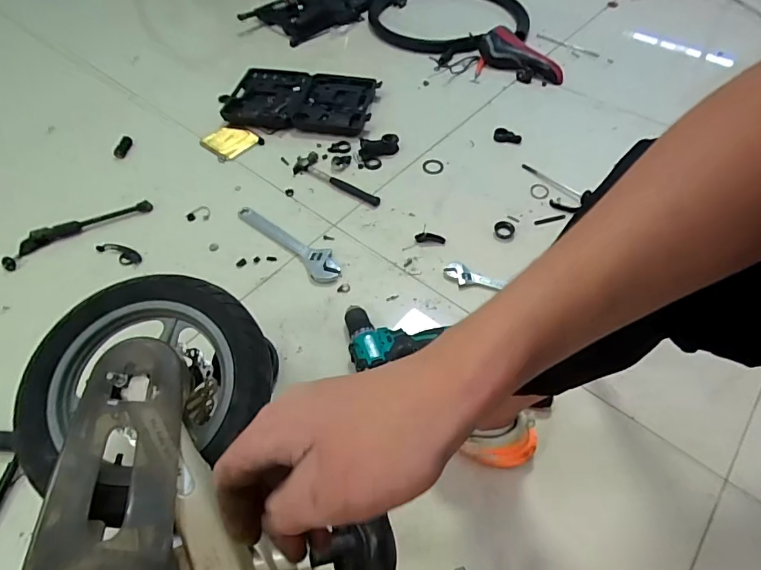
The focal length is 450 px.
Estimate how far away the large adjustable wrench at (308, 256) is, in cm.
93.4
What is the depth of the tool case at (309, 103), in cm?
119.7
